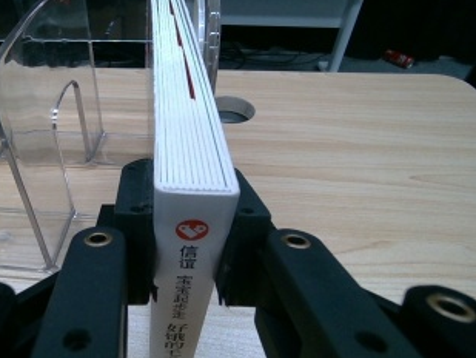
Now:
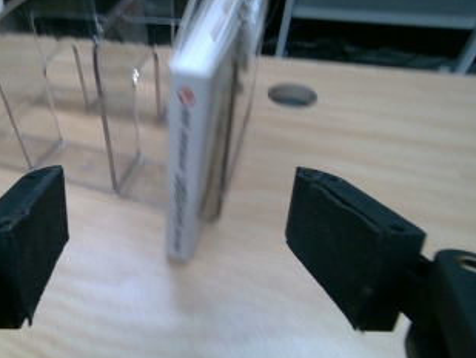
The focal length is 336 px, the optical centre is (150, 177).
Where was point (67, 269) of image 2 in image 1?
out of view
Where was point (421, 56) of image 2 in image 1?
[303, 53]
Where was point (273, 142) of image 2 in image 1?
hidden
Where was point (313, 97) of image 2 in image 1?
[251, 110]
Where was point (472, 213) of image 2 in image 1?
[436, 218]
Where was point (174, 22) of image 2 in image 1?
[93, 41]
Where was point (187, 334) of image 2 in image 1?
out of view
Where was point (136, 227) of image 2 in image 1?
hidden
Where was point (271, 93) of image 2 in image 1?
hidden
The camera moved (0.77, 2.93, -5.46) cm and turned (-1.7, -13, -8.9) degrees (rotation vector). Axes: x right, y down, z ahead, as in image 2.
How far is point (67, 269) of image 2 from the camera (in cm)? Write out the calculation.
Same point in image 1: out of view, so can't triangulate
Depth ≈ 22.1 cm
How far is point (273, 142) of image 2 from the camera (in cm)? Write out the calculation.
Same point in image 1: hidden, so can't triangulate
Depth ≈ 29.9 cm
